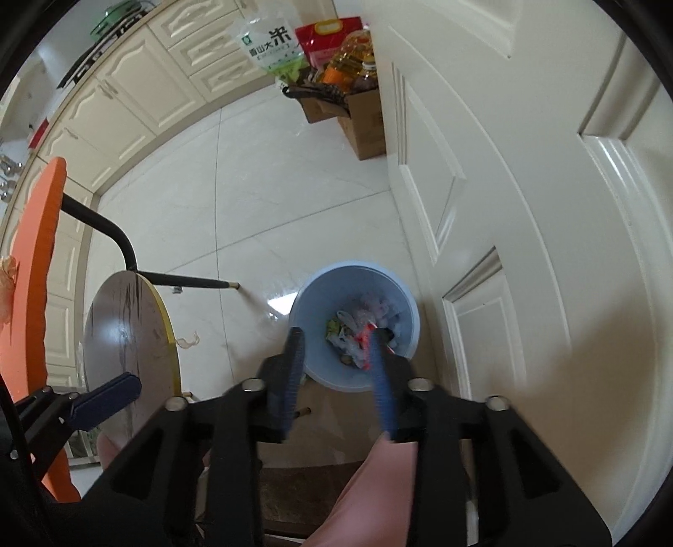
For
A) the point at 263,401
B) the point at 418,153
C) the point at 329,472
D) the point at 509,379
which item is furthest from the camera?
the point at 329,472

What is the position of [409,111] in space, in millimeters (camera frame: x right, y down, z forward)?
(123, -260, 348)

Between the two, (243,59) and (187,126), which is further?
(187,126)

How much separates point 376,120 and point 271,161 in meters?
0.480

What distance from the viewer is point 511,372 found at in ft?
0.670

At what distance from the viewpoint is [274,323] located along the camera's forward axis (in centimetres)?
80.5

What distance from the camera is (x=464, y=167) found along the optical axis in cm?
21.9

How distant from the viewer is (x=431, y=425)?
5.9 cm

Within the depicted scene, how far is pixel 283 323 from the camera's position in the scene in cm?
79.9

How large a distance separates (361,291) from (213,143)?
3.620 feet

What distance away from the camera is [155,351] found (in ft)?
1.006

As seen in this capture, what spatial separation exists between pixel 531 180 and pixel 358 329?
0.583 metres

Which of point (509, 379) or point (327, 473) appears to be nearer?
point (509, 379)

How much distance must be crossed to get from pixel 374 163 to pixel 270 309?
24.67 inches

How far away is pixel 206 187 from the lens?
3.406 ft

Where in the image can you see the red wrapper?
(365, 335)

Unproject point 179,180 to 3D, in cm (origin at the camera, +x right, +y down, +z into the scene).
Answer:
(-79.1, -47.5, 110.8)

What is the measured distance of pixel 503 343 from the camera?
0.225 metres
